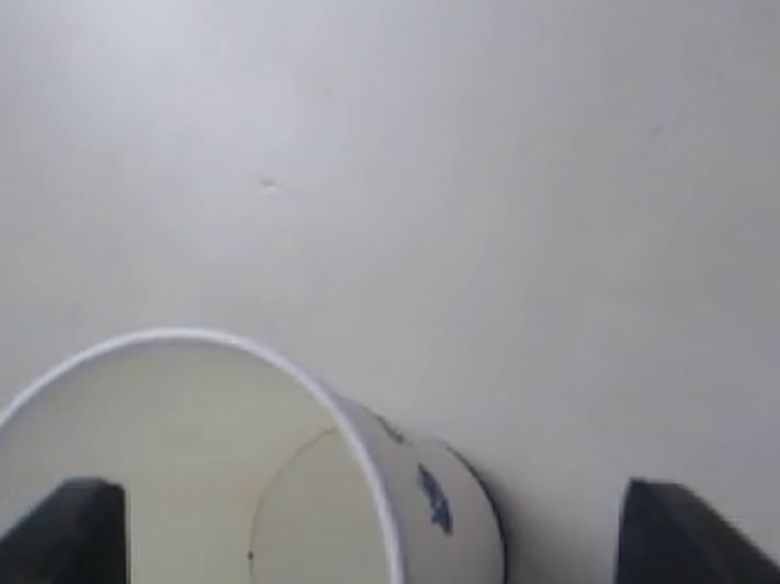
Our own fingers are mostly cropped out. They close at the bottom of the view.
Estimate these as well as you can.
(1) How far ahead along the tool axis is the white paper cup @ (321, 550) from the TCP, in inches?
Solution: ~3.7 in
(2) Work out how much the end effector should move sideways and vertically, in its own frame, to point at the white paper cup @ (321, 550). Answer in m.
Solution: 0.011 m left / 0.064 m down
